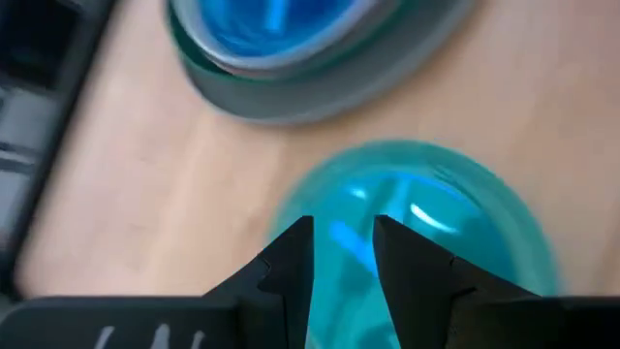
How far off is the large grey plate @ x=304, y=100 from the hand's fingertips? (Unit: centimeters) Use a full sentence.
The separation between the fingertips and the large grey plate @ x=304, y=100 measures 12.2 centimeters.
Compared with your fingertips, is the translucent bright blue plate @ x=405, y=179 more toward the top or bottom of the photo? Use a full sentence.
The translucent bright blue plate @ x=405, y=179 is nearer the top of the photo than the fingertips.
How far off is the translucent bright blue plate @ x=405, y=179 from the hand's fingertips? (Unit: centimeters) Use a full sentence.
The separation between the fingertips and the translucent bright blue plate @ x=405, y=179 measures 9.2 centimeters.
